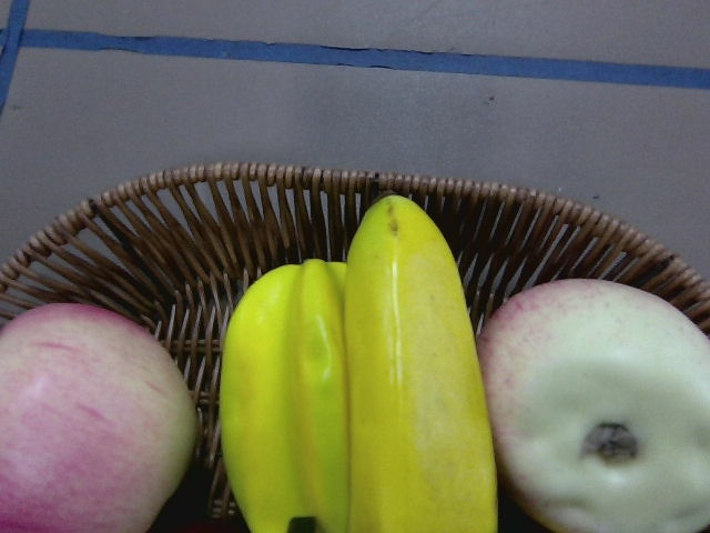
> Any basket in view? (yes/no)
Yes
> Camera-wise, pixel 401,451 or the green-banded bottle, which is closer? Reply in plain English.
I can't find the green-banded bottle in this picture.
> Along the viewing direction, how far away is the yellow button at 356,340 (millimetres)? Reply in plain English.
I don't see a yellow button.
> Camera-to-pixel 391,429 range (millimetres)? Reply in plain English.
The camera is 131 millimeters from pixel 391,429.
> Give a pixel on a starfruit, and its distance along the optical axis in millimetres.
284,390, 156 millimeters
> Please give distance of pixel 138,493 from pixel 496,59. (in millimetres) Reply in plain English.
~228 millimeters
